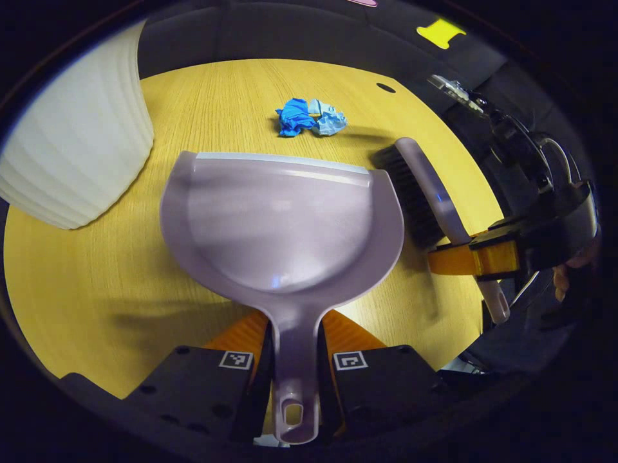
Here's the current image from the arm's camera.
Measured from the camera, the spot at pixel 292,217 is 17.8 cm away.
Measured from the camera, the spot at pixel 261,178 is 17.8 cm away.
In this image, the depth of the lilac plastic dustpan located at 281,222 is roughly 17.5 cm.
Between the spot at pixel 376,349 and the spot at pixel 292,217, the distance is 13.4 cm.
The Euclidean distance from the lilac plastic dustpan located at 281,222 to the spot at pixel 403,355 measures 14.4 cm.
